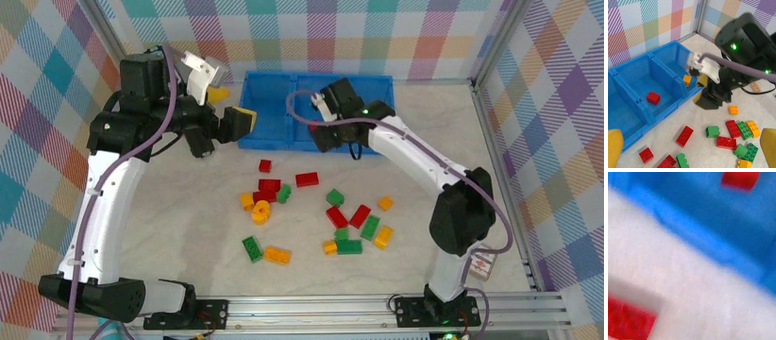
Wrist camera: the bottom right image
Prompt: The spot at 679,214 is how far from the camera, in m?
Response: It's about 0.220 metres away.

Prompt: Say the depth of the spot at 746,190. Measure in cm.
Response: 27.6 centimetres or so.

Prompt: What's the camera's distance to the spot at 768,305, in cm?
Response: The spot at 768,305 sits about 26.8 centimetres away.

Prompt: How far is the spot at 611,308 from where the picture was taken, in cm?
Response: The camera is 24.5 centimetres from the spot at 611,308.

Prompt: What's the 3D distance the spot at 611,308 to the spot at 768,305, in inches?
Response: Best guess: 5.7 inches.

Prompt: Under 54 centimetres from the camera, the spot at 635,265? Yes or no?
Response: yes

